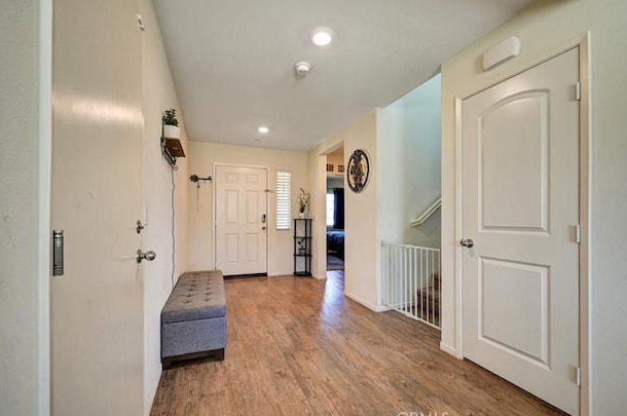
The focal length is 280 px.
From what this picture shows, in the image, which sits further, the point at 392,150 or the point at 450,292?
the point at 392,150

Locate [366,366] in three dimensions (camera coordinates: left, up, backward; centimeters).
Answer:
(-39, -116, -203)

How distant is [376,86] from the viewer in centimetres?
268

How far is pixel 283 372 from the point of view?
196cm

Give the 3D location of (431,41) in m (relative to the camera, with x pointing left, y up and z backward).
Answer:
(-0.85, 1.20, -2.00)

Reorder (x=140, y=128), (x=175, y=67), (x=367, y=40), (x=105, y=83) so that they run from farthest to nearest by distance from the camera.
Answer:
(x=175, y=67) → (x=367, y=40) → (x=140, y=128) → (x=105, y=83)

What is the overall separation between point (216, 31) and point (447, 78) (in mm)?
1783

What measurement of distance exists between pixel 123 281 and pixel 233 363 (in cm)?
138

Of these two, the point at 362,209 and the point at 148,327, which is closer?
the point at 148,327

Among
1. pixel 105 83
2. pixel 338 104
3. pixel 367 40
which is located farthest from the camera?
pixel 338 104

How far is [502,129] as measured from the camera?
5.99 ft

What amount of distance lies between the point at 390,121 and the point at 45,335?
132 inches

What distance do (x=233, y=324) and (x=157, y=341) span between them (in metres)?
1.04

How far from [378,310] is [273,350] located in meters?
1.41

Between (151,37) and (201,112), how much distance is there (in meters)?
1.83

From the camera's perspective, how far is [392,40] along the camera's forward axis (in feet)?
6.47

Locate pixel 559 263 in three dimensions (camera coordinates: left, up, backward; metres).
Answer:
(-1.38, -0.31, -1.54)

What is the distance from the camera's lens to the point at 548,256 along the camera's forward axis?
159 cm

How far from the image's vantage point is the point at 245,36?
1.94 m

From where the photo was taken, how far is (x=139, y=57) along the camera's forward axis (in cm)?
123

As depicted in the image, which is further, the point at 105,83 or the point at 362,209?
the point at 362,209

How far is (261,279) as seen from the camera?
4830 mm

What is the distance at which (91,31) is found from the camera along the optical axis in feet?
2.57
